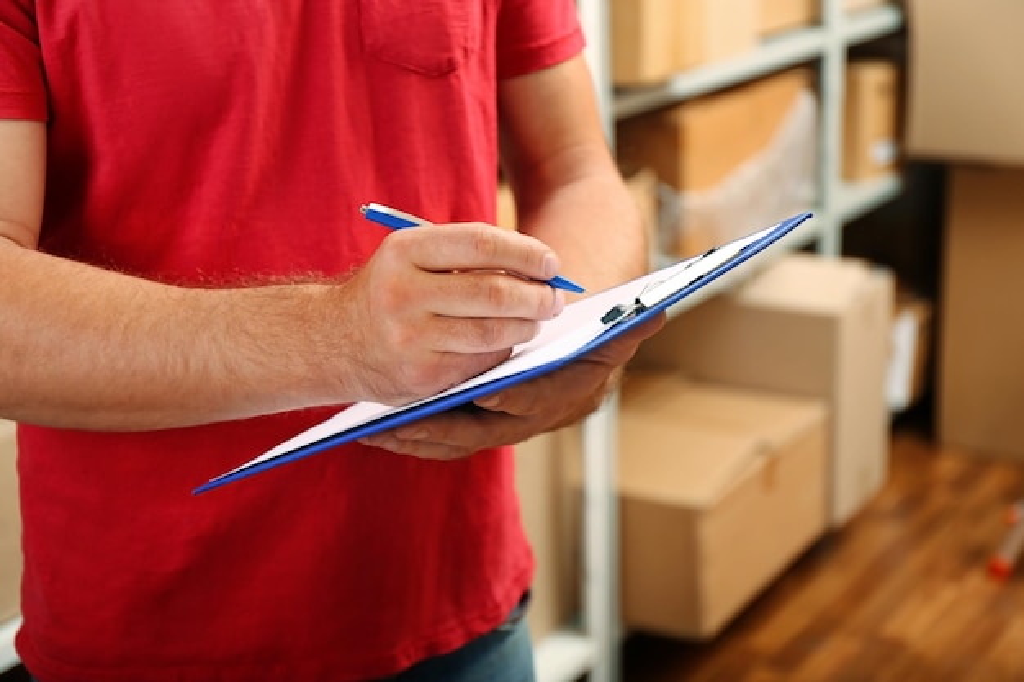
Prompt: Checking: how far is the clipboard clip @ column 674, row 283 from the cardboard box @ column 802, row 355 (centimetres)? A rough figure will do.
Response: 178

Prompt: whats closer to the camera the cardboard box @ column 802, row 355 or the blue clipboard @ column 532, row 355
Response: blue clipboard

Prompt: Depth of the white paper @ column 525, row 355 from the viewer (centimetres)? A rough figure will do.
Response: 112

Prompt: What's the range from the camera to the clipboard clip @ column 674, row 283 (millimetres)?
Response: 1090

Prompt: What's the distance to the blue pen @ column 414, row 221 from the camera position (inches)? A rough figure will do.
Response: 44

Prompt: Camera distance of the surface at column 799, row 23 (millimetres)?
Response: 2997

